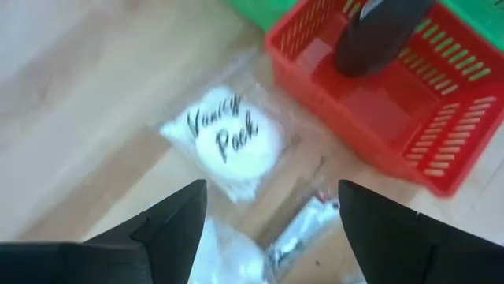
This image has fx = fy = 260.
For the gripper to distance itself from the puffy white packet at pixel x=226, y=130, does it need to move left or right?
Right
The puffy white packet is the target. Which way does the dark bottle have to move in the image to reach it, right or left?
Left
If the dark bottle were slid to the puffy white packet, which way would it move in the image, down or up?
Down
